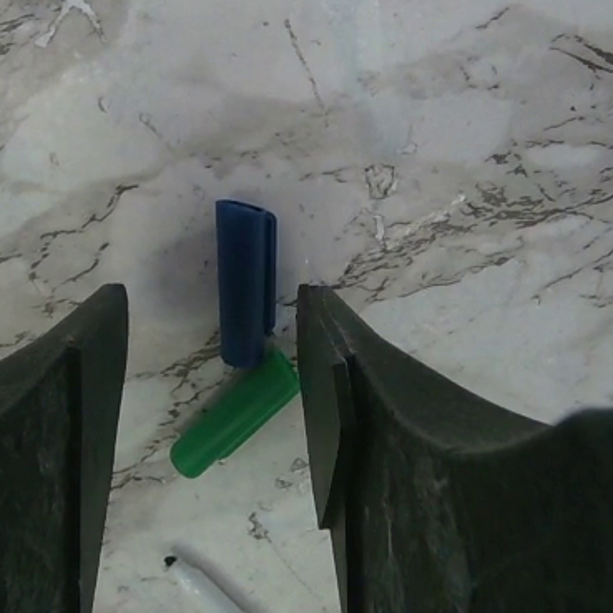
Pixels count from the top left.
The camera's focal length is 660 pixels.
**In top-left-origin pixel coordinates, would checking whether the y of the green cap at <266, 387> exceeds the y of the blue cap at <245, 226> return true?**
yes

**With y pointing up, when moving the mouse from the blue cap at <245, 226> to the green cap at <266, 387>, is the vertical offset negative or positive?**
negative

